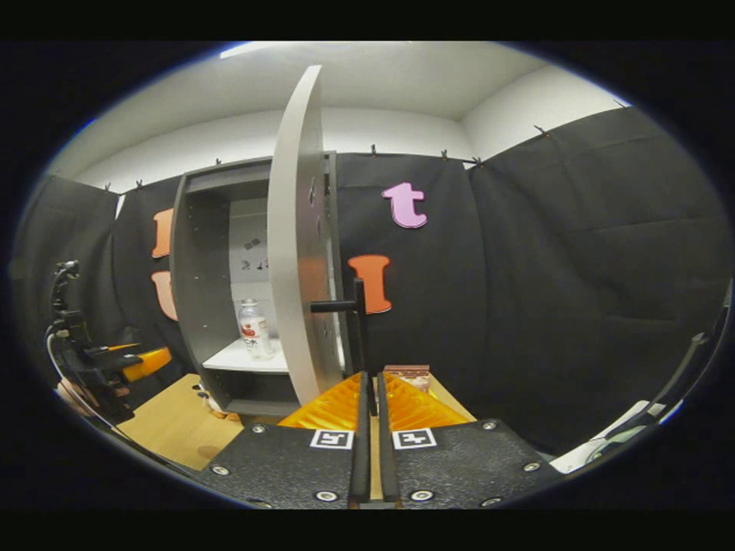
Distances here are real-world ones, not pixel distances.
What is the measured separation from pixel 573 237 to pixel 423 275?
766mm

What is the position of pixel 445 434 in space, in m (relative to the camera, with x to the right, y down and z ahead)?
(0.025, 0.059, 0.061)

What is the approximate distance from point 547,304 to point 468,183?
0.910m

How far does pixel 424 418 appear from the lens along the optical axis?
8.0 cm

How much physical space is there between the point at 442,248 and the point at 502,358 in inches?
29.98

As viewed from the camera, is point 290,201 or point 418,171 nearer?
point 290,201

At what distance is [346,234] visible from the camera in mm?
1115

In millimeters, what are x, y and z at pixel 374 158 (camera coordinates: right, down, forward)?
(38, -718, 1187)

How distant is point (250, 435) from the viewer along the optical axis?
0.059m

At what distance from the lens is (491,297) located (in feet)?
4.011

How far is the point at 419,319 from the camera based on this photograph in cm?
115.6

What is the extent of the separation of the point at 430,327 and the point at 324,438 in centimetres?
117.1

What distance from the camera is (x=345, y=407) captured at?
0.093 metres

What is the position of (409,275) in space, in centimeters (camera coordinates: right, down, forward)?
(20.0, 0.2, 116.0)

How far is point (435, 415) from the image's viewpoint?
0.082 metres

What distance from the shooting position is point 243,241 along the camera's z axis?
0.826m

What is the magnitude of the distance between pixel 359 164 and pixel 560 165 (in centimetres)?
103.2

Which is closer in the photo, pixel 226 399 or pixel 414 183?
pixel 226 399

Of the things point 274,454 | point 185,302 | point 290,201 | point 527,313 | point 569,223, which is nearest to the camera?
point 274,454

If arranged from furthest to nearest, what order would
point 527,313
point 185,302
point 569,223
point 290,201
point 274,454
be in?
point 527,313 > point 569,223 > point 185,302 > point 290,201 > point 274,454

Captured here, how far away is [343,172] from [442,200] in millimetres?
554

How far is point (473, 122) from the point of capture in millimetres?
1903

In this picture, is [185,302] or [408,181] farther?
[408,181]
